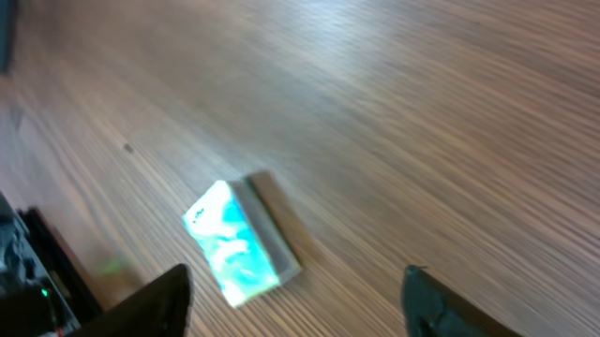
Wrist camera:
Depth reading at the surface at <203, 145>? I need it in m.

Maybe 0.234 m.

Check which of the surface at <294, 309> and the surface at <429, 81> is farther from the camera.

My answer is the surface at <294, 309>.

Give the depth of the surface at <366, 201> relative to the camera. I need it in m.

Depth: 0.172 m.

So which is further, the surface at <184, 36> or the surface at <395, 248>?

The surface at <184, 36>, I'd say.

Please report the distance between the lens and the surface at <345, 65>. I need it in m.

I'd estimate 0.169 m.

Distance, the surface at <429, 81> to the surface at <395, 248>? I need it in m.

roughly 0.089 m

